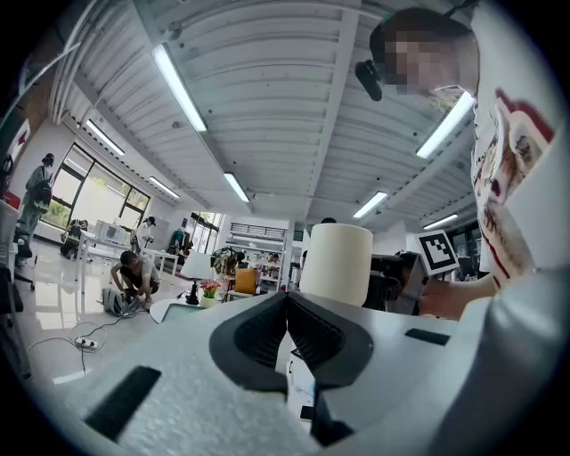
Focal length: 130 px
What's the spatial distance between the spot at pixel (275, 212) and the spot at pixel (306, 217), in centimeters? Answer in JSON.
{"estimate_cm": 114.3}

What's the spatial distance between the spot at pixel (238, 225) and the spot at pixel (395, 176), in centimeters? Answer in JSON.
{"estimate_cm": 555.3}

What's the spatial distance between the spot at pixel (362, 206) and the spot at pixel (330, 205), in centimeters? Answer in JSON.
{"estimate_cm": 115.3}

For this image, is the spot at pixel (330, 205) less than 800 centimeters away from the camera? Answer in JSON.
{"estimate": true}

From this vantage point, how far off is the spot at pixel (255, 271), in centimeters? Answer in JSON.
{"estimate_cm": 254.0}

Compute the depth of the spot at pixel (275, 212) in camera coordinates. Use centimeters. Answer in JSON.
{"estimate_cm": 485.4}

